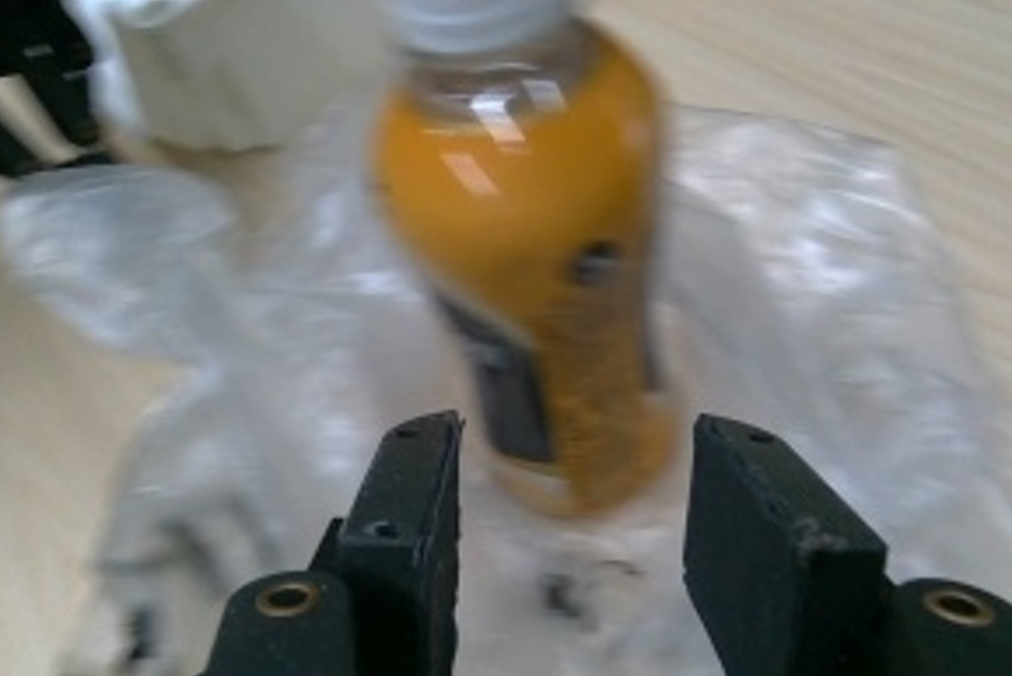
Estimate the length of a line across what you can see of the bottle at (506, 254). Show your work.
Real span ~ 4.4 cm
Endpoints: (415, 259), (650, 247)
Apparent span = sqrt((650 - 415)**2 + (259 - 247)**2) = 235 px
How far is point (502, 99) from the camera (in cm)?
12.2
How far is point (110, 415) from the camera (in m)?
0.294
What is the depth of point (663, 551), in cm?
21.5
